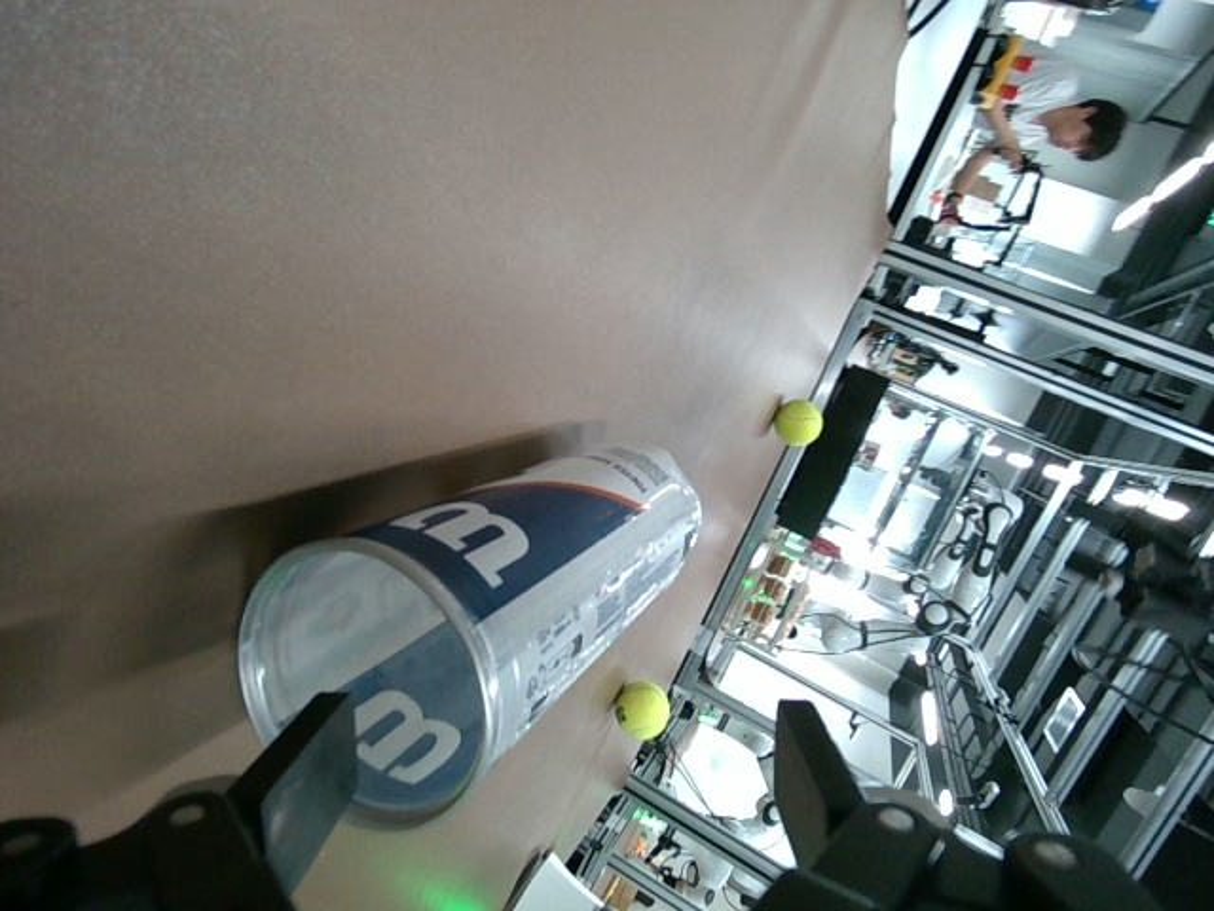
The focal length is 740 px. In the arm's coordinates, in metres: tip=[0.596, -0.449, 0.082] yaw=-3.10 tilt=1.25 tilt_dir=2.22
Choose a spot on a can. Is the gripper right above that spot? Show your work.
Can: pixel (452, 615)
Going straight down, the gripper lands at: (490, 696)
Offset right in the image ≈ 0.009 m (measured parallel to the ground, though from here the point appears left of the landing spot)
Offset up in the image ≈ 0.013 m
Image right, in the arm's axes = (cos(yaw), sin(yaw)) = (cos(-3.10), sin(-3.10)) = (-0.999, -0.042)
Image up, in the arm's axes = (-sin(yaw), cos(yaw)) = (0.042, -0.999)
Move = offset right × image right + offset up × image up = 0.009 × (-0.999, -0.042) + 0.013 × (0.042, -0.999) = (-0.008, -0.013) m
New position = tip + move = (0.596, -0.449) + (-0.008, -0.013) = (0.588, -0.462) m
Length of the move = √((-0.008)² + (-0.013)²) = 0.015 m
Lined up (within 0.02 m)? 0.015 < 0.02, so yes
